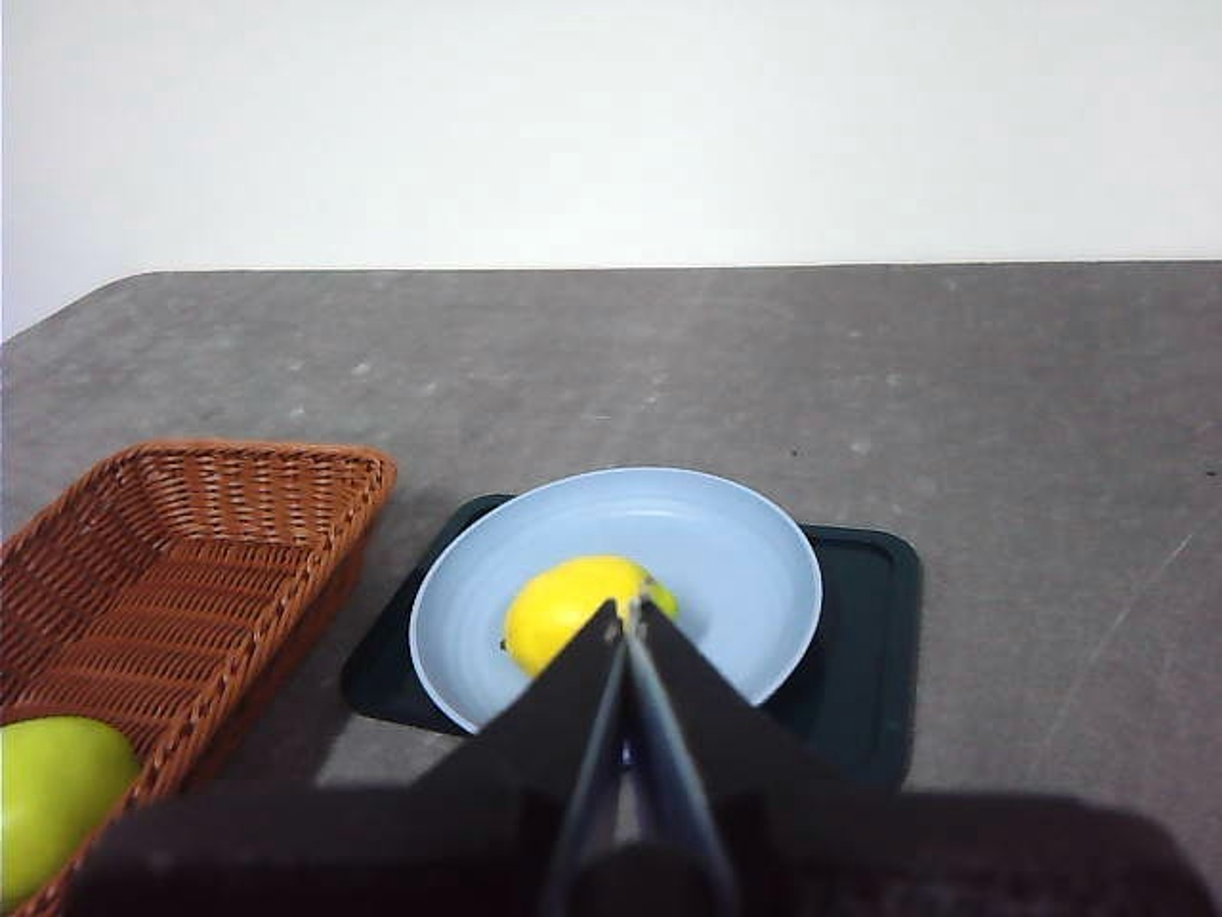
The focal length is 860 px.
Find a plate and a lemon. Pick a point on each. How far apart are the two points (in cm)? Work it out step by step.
Plate: pixel (728, 545), depth ≈ 45.0 cm
Lemon: pixel (566, 608), depth ≈ 37.1 cm
Difference in the image plane ≈ 8.2 cm
Depth difference = 45.0 − 37.1 = 7.9 cm
Straight-line distance = √(difference in the image plane² + depth difference²) = √(8.2² + 7.9²) = 11.4 cm
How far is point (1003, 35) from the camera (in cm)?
62.0
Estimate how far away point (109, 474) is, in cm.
49.9
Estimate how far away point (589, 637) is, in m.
0.114
